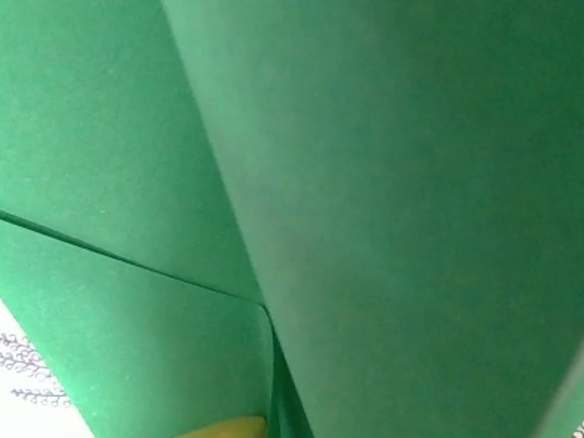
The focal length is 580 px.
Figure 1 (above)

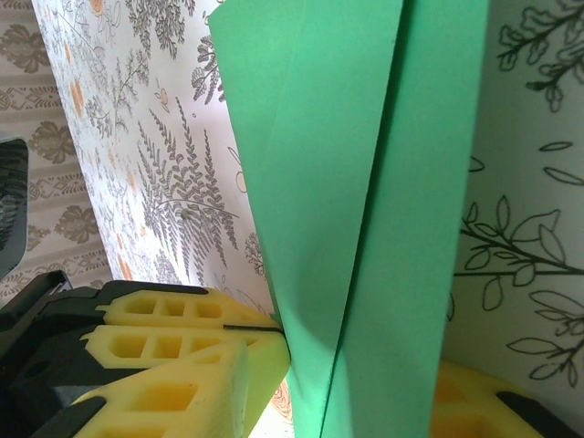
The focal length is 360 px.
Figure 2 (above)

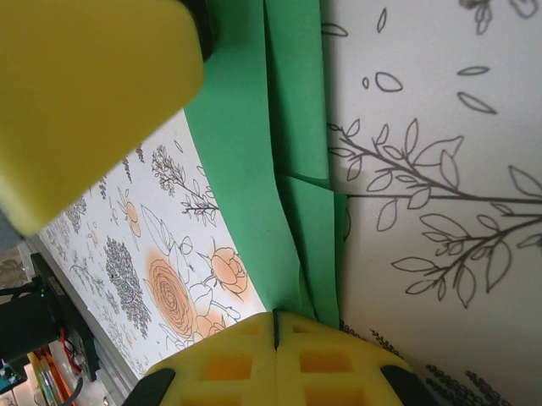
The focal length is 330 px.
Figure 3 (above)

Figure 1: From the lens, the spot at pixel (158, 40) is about 7.0 cm away.
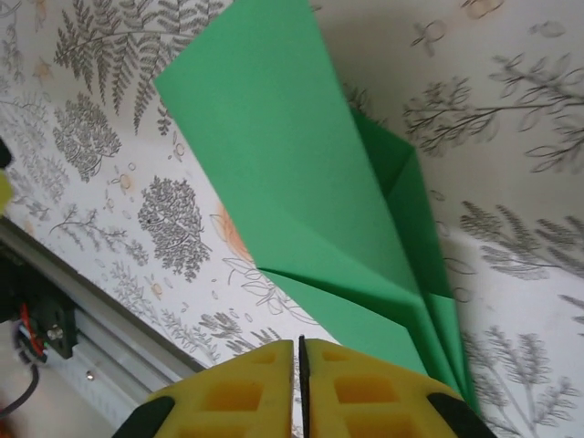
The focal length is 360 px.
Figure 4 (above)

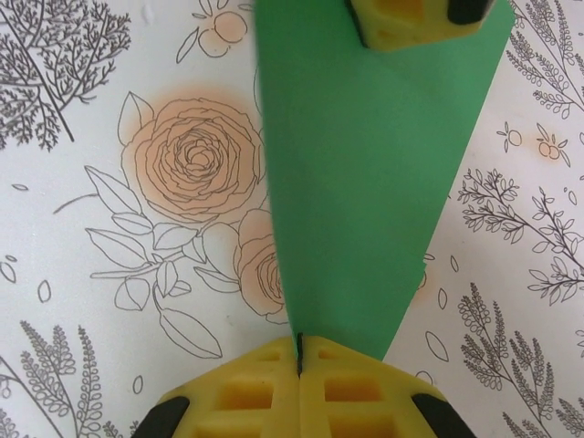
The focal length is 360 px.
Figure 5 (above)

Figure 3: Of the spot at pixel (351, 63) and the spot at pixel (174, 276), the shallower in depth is the spot at pixel (351, 63).
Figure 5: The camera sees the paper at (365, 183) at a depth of 11.2 cm.
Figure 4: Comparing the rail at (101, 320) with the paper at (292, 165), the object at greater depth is the rail.
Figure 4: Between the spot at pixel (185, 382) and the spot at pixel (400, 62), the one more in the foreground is the spot at pixel (185, 382).
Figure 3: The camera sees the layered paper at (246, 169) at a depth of 8.2 cm.
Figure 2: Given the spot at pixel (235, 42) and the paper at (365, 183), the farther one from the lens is the spot at pixel (235, 42).
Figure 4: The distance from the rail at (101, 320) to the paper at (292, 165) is 26.1 cm.
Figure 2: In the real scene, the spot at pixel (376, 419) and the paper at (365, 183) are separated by 4.5 cm, point to point.
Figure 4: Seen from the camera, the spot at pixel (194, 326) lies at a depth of 22.5 cm.
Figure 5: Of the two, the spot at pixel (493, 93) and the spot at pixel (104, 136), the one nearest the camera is the spot at pixel (104, 136).
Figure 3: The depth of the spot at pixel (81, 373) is 39.1 cm.
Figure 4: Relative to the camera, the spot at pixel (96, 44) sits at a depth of 19.7 cm.
